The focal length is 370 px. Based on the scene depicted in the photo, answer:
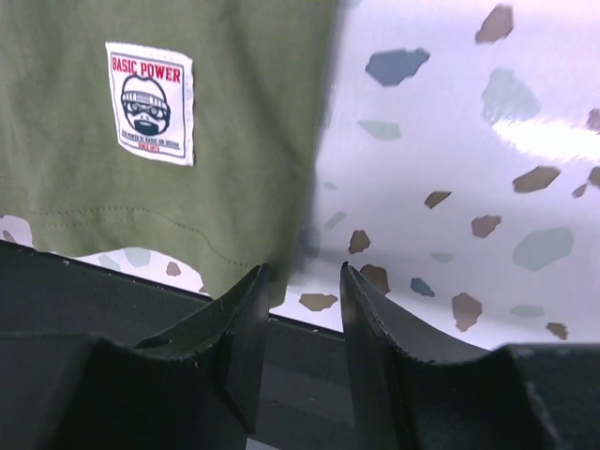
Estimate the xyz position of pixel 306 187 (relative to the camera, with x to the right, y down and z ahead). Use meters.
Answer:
(-0.001, -0.018, 0.149)

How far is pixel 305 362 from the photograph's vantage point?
198 millimetres

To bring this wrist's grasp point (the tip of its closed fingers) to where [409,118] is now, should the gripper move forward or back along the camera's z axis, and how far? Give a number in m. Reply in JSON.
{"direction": "back", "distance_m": 0.023}

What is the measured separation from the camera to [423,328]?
84mm

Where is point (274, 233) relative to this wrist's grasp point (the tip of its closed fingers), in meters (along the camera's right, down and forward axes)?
(-0.012, -0.017, 0.002)

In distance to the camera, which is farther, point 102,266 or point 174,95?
point 102,266

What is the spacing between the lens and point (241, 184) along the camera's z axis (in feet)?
0.469

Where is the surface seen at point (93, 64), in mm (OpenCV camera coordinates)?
(-83, -65, 142)

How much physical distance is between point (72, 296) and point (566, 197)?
0.883 feet

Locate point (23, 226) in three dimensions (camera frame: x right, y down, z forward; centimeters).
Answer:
(-17.2, -0.3, 22.0)

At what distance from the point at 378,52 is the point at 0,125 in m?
0.177

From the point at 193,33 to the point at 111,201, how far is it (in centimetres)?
8.7

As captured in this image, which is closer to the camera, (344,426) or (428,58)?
(428,58)

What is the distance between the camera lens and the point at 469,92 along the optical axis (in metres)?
0.117

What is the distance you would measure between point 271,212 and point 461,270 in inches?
3.14

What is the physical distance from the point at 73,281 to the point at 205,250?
121 millimetres

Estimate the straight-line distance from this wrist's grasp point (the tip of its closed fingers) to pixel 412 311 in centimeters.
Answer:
5.4

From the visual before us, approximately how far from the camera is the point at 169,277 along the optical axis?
0.665 ft

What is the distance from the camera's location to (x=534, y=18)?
4.06 inches

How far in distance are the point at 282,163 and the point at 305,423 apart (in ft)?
0.539

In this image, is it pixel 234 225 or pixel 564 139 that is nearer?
pixel 564 139

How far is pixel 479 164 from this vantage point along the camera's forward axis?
12.6cm

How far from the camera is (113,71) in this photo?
0.459 feet

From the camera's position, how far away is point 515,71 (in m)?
0.111

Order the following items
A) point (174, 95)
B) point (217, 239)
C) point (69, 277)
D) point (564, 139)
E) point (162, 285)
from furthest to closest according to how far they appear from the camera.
point (69, 277) > point (162, 285) > point (217, 239) > point (174, 95) > point (564, 139)

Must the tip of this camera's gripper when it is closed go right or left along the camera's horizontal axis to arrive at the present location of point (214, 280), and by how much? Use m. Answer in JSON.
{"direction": "left", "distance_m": 0.041}

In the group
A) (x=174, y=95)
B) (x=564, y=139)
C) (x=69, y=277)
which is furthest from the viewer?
(x=69, y=277)
